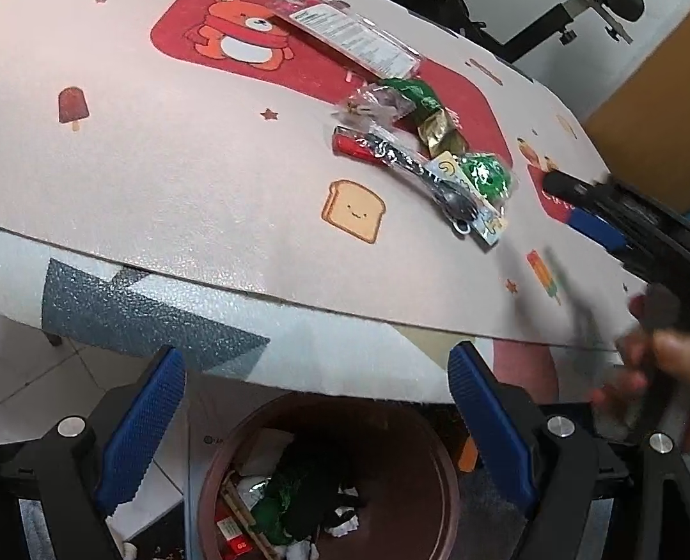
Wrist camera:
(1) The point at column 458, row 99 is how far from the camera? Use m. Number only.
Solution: 0.403
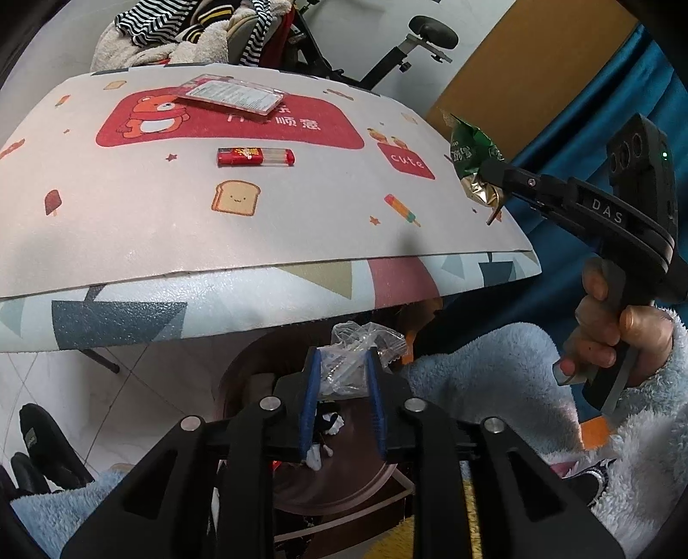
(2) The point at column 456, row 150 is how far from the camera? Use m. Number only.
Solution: 0.163
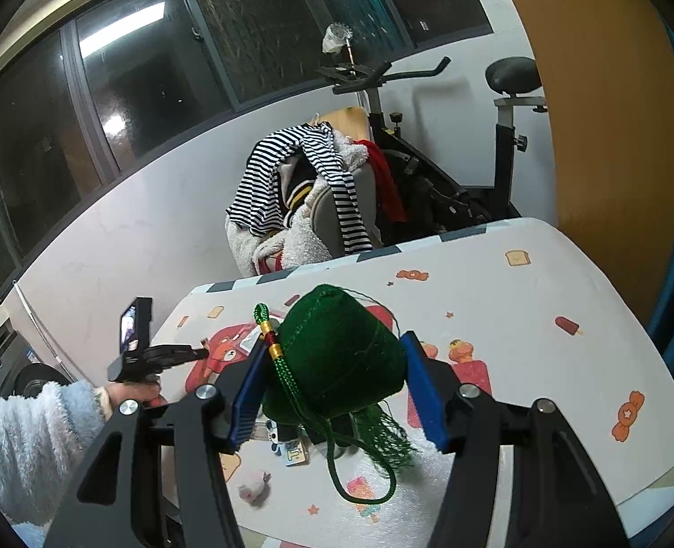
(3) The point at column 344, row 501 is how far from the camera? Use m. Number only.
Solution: 0.199
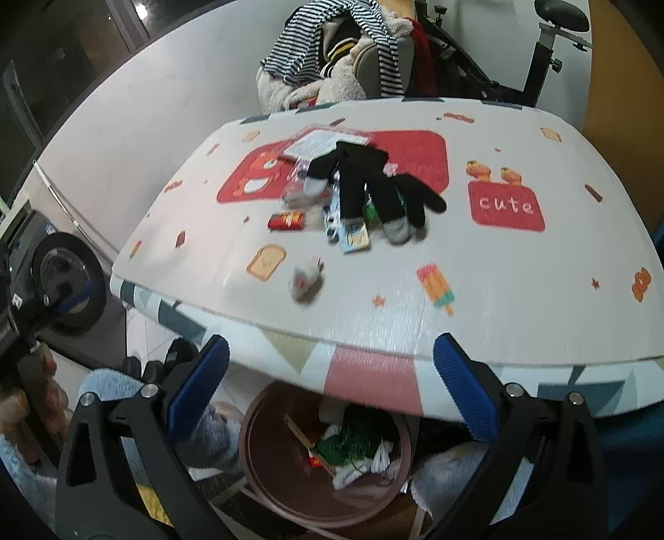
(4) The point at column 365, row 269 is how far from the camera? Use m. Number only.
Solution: 0.246
